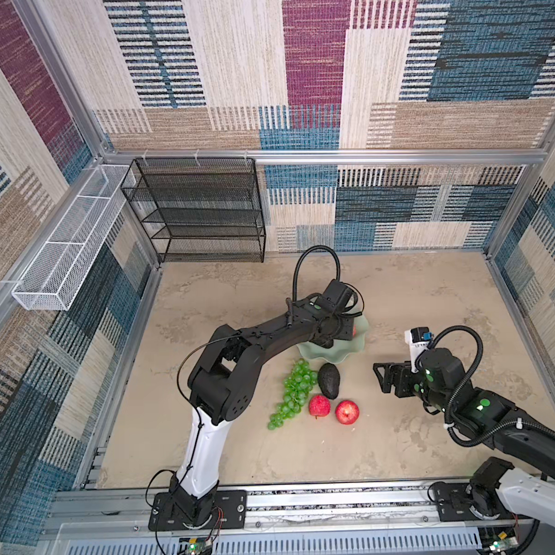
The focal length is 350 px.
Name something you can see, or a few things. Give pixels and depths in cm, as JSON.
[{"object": "black wire shelf rack", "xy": [193, 210], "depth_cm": 113.0}]
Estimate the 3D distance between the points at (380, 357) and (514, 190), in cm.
66.8
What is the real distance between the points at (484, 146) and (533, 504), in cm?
85.5
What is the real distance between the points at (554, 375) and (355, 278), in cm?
62.6
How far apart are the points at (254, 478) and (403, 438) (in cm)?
36.0
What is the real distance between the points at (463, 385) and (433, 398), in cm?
8.4
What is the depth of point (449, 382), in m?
0.61
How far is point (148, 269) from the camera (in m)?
1.25
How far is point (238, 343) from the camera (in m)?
0.57
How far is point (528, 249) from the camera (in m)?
1.07
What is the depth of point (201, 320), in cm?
106.5
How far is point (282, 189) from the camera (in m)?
1.08
